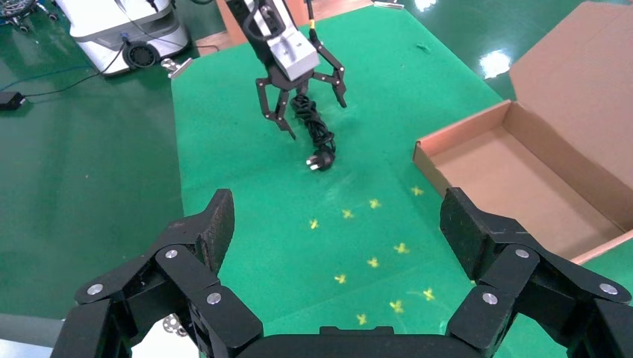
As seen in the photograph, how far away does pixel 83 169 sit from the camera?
1.306 metres

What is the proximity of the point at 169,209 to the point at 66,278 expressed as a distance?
0.382 m

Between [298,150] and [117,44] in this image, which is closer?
[298,150]

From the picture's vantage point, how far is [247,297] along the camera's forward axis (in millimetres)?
409

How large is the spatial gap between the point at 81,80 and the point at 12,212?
75.7cm

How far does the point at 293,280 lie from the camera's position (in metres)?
0.417

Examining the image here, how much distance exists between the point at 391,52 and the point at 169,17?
1.262 meters

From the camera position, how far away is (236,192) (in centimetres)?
49.9

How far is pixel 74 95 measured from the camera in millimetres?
1568

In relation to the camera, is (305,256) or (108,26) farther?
(108,26)

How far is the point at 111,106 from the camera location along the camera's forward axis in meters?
1.507

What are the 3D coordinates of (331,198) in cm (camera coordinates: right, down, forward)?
(1.8, 2.4, 48.2)

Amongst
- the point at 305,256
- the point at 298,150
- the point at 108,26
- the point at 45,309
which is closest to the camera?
the point at 305,256

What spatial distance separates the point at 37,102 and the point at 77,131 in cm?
35.9

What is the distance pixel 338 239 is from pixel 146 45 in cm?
151.1

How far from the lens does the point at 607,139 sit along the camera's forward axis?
0.415 m

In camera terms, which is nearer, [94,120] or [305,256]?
[305,256]

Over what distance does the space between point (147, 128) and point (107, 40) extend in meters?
0.444

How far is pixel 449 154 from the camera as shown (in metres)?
0.518

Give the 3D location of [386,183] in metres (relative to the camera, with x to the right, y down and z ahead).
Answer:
(0.102, 0.001, 0.494)

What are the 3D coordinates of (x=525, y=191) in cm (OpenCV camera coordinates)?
(29.8, 1.3, 46.7)

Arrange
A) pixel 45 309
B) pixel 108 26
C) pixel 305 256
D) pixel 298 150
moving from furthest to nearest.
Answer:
pixel 108 26, pixel 45 309, pixel 298 150, pixel 305 256

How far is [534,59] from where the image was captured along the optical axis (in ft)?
1.486
